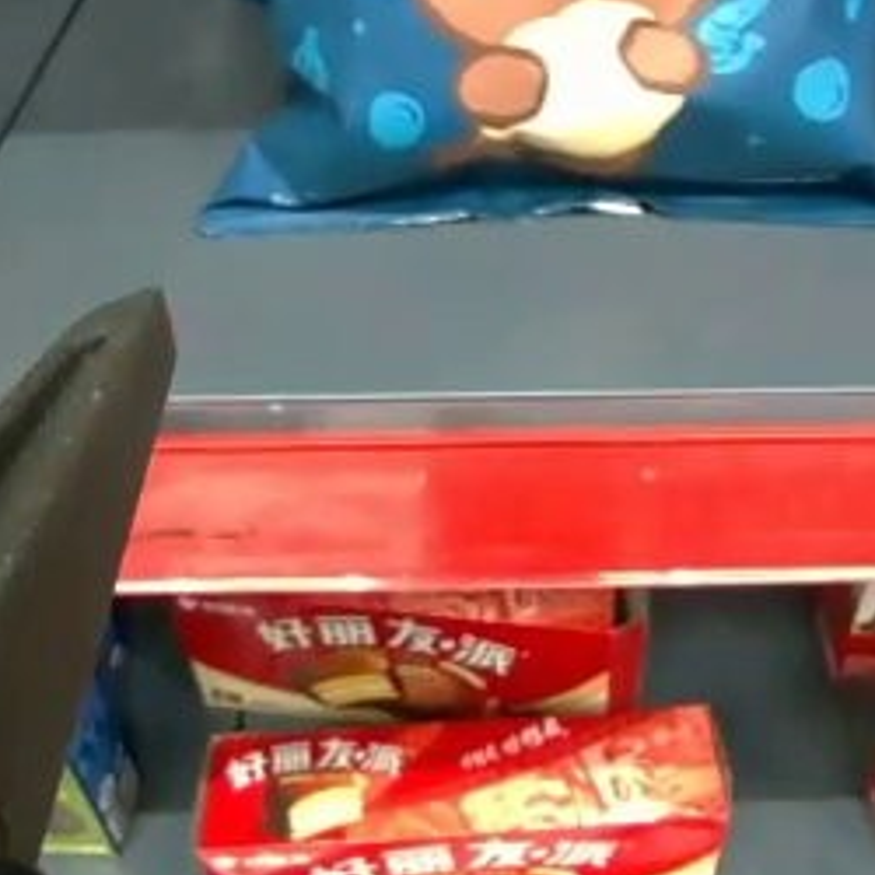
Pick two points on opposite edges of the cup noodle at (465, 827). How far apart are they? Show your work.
True size ≈ 24.0 cm
Edge pixels: (200, 847), (727, 809)
Size in pixels = √((727 - 200)² + (847 - 809)²) = 528 px
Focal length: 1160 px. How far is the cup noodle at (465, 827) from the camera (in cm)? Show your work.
Distance from the camera = focal length · true size / size in pixels = 1160 · 24.0 / 528 = 52.7 cm
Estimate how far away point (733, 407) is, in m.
0.28
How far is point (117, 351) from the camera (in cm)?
11.2
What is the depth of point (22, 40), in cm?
41.4
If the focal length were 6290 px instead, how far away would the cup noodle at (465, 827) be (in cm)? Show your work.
Distance from the camera = focal length · true size / size in pixels = 6290 · 24.0 / 528 = 285.9 cm
